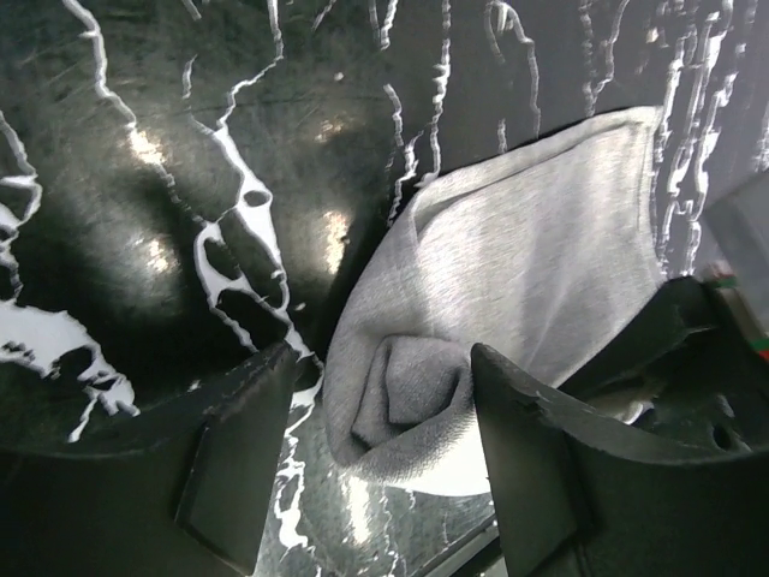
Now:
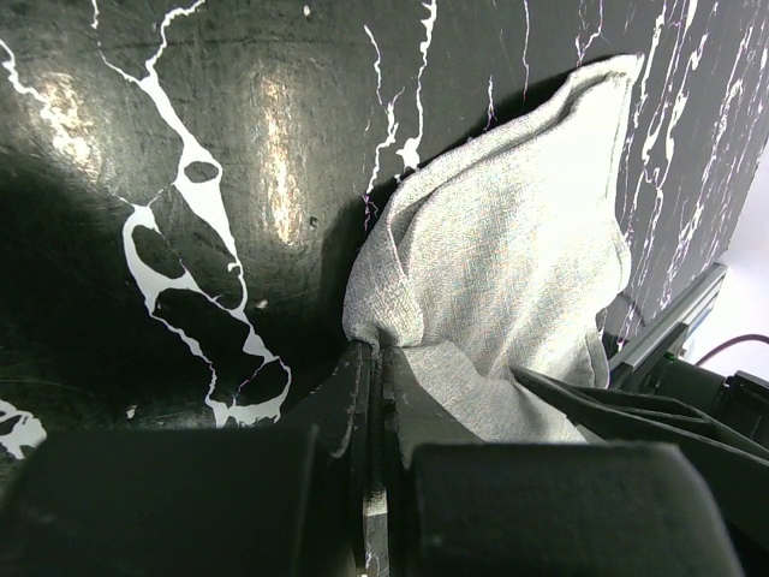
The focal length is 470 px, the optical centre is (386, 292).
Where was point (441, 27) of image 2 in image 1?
[454, 82]
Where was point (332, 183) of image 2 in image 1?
[360, 209]
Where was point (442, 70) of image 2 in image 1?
[456, 116]
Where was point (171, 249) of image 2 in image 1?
[231, 257]
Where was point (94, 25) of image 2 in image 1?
[187, 96]
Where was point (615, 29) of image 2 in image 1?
[628, 74]
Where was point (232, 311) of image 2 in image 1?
[277, 310]
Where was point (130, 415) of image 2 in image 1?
[194, 387]
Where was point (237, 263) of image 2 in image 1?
[282, 271]
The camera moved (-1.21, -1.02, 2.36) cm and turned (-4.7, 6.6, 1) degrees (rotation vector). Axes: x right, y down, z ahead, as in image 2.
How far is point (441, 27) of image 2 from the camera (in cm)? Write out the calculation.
Match in image 1: (454, 82)
Lens distortion: small
Without the rotation = (454, 82) rotated by (4.7, -6.6, -1) degrees = (397, 35)
Parallax in x = 397 - 441 = -44 px
Pixels from centre = 397 - 386 = 11 px
Depth = (focal length * move right - pixels from centre * move ahead) / parallax = (470 * (-1.21) - 11 * 2.36) / (-44) = (-568.7 - 25.96) / (-44) = -594.66 / (-44) = 13.5 cm
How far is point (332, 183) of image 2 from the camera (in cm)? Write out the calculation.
Match in image 1: (360, 209)
Lens distortion: small
Without the rotation = (360, 209) rotated by (4.7, -6.6, -1) degrees = (302, 168)
Parallax in x = 302 - 332 = -30 px
Pixels from centre = 302 - 386 = -84 px
Depth = (focal length * move right - pixels from centre * move ahead) / parallax = (470 * (-1.21) - (-84) * 2.36) / (-30) = (-568.7 - (-198.24)) / (-30) = -370.46 / (-30) = 12.3 cm
